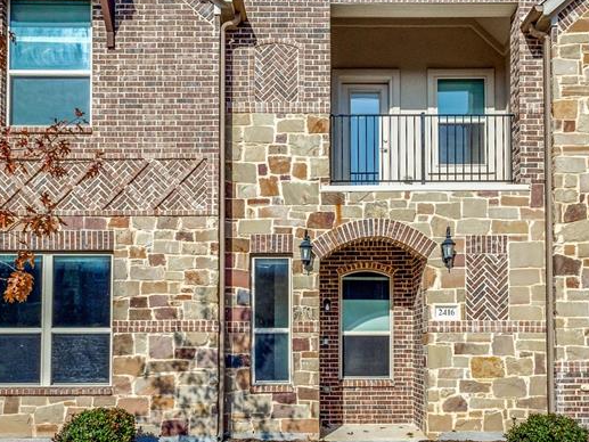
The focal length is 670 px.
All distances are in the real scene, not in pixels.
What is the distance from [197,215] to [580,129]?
5.70 metres

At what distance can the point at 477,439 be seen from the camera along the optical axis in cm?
958

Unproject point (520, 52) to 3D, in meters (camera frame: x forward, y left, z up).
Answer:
(10.00, -3.47, 2.59)

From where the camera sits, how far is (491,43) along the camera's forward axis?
11.4m

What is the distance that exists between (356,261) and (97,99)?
467 centimetres

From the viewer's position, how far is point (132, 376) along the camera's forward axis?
9.76 meters

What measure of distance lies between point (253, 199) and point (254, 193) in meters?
0.10

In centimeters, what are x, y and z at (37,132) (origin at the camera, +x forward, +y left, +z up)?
(971, 357, 124)

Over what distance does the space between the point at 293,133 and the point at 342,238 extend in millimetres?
1743

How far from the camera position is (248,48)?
402 inches

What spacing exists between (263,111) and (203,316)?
315 cm

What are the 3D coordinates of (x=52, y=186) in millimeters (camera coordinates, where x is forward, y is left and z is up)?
(9872, 3404, 500)

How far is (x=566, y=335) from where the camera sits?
924cm

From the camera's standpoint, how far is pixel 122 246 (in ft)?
32.4

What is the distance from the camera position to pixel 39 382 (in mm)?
9922

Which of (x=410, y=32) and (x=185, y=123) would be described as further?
(x=410, y=32)

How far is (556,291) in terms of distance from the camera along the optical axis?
9.36m

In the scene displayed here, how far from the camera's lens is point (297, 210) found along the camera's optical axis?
10059 mm

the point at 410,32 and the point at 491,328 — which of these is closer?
the point at 491,328

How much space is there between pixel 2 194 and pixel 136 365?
3068 millimetres

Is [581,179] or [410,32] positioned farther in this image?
[410,32]
